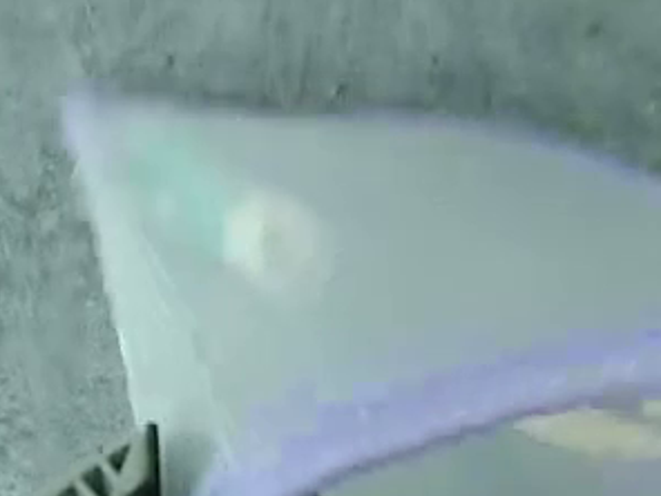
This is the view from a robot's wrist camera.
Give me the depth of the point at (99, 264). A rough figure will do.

Estimated at 0.30 metres.

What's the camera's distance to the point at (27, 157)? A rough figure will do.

0.30 metres.

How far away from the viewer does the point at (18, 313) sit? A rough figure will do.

About 0.29 metres from the camera.

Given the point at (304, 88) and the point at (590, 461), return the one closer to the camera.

I'd say the point at (590, 461).

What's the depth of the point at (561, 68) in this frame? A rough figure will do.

Estimated at 0.32 metres.

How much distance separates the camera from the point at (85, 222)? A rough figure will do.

Maybe 0.30 metres.

